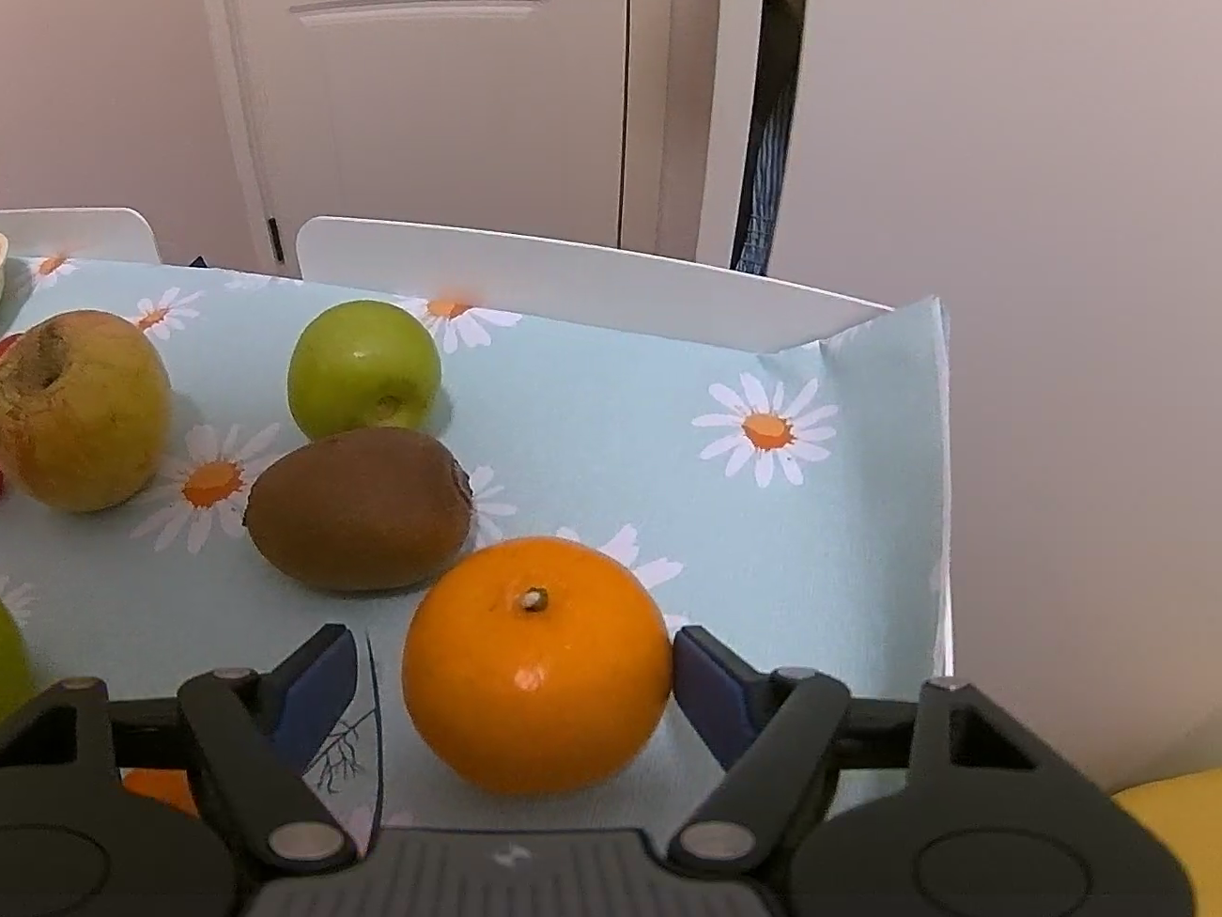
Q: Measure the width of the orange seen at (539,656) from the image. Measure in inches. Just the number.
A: 2.0
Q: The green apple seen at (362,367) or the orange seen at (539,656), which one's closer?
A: orange
